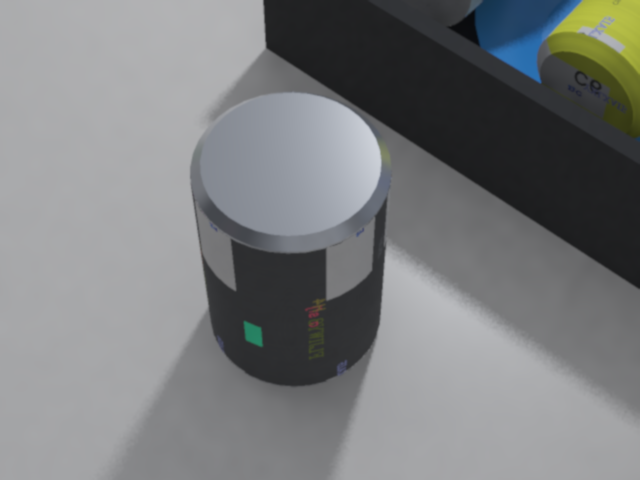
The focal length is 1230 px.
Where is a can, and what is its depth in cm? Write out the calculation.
Position in the image: (292, 235)
Opposite edges: (199, 239), (386, 239)
Span in the image = 386 - 199 = 187 px
True span ≈ 7.0 cm
Depth = focal length · true span / span in the image = 1230 · 7.0 / 187 = 46.0 cm
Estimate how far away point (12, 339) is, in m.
0.53
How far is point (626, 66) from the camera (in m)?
0.52
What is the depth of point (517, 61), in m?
0.60
